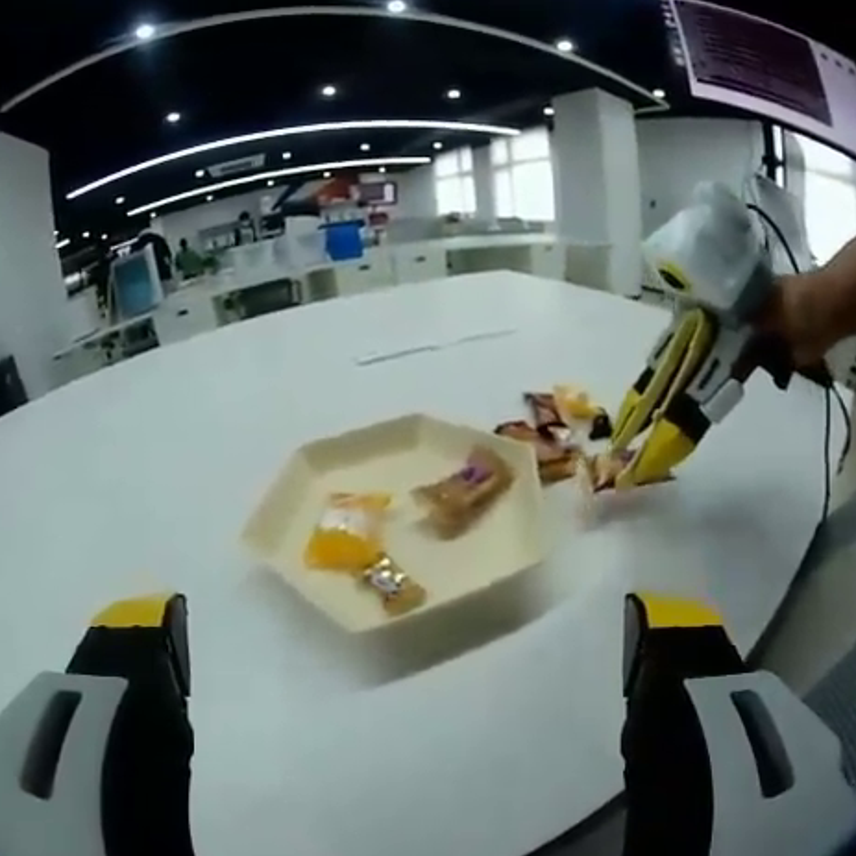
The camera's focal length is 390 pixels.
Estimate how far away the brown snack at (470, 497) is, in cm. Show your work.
True span ~ 3.8 cm
Edge pixels: (454, 473), (482, 514)
Span in the image = sqrt((482 - 454)**2 + (514 - 473)**2) = 50 px
Depth = focal length * true span / span in the image = 390 * 3.8 / 50 = 29.6 cm
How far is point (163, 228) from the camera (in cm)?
483.6
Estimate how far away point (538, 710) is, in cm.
15.3
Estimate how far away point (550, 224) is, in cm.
423.5
